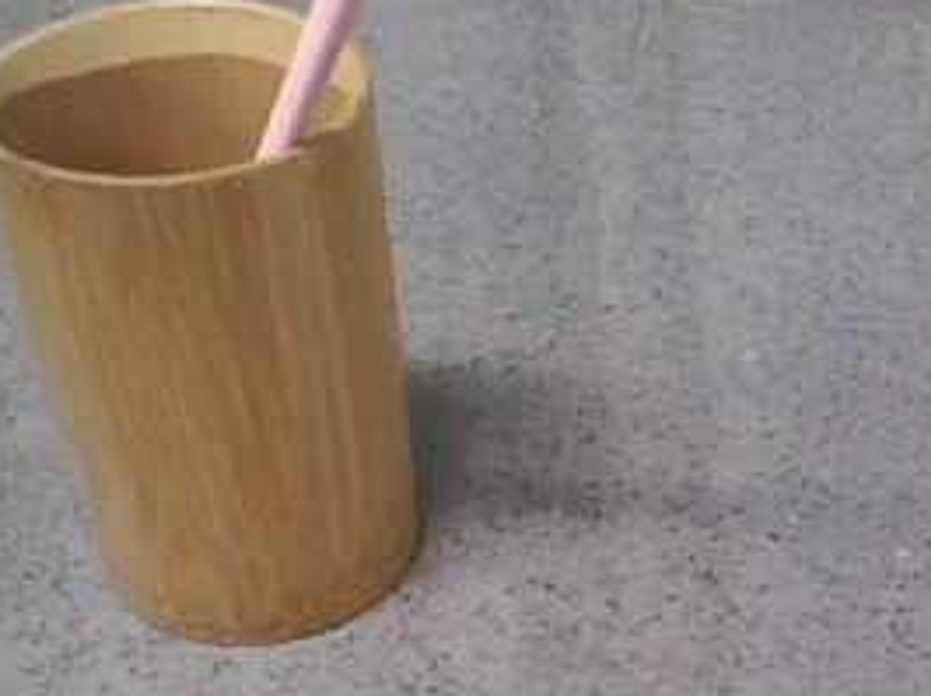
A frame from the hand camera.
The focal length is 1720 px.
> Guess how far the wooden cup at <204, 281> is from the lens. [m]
0.34m
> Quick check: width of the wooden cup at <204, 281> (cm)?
8cm
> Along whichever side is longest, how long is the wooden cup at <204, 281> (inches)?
6in
